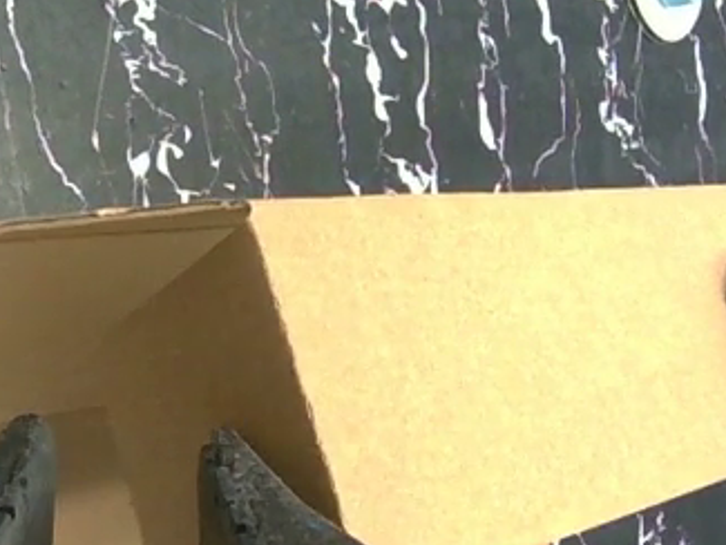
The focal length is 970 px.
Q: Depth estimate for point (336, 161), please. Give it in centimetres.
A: 40.7
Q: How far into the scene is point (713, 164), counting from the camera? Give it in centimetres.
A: 62.4
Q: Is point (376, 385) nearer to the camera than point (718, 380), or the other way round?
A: point (376, 385)
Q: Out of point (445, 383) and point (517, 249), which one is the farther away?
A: point (517, 249)
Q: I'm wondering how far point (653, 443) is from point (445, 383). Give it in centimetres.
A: 4.7
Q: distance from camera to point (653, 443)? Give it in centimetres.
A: 18.0
